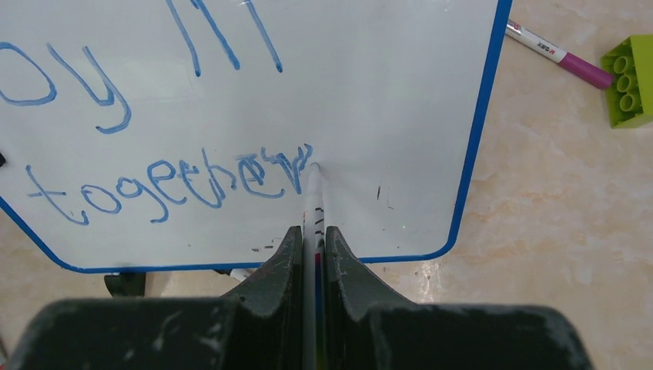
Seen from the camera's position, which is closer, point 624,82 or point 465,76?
point 465,76

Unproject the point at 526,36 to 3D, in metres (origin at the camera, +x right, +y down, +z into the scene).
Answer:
(0.168, -0.127, 0.278)

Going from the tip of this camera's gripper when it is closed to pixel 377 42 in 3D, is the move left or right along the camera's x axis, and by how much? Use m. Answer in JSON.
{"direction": "right", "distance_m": 0.025}

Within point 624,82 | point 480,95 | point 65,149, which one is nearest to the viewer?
point 480,95

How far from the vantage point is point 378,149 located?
6.82 inches

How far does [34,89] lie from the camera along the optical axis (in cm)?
15.5

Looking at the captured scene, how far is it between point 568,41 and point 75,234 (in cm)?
41.8

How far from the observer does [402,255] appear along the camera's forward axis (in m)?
0.232

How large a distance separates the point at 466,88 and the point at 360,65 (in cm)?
5.0

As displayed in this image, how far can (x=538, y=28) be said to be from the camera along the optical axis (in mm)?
289

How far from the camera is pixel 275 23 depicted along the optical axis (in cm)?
13.4

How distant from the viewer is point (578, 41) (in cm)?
28.4

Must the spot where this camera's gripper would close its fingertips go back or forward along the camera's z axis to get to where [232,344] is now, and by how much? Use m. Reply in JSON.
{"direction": "back", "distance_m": 0.117}

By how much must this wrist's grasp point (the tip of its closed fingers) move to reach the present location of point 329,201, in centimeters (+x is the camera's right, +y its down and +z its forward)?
(0.6, -1.2, 5.1)

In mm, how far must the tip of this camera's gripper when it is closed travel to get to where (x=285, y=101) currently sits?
63

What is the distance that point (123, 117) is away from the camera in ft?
0.537

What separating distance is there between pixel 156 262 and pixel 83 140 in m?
0.106

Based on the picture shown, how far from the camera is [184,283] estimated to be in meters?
0.269

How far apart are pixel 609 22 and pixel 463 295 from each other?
10.52 inches

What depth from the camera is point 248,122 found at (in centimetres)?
16.4

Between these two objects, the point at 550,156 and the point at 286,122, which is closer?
the point at 286,122

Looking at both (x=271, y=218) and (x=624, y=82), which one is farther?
(x=624, y=82)

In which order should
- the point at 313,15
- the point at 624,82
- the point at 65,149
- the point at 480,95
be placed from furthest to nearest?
the point at 624,82 > the point at 65,149 > the point at 480,95 > the point at 313,15

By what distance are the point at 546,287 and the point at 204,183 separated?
0.258m

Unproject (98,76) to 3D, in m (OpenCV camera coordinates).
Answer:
(-0.104, -0.050, 0.150)

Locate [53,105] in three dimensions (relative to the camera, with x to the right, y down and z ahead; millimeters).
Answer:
(-133, -40, 160)

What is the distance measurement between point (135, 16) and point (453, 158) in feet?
0.526
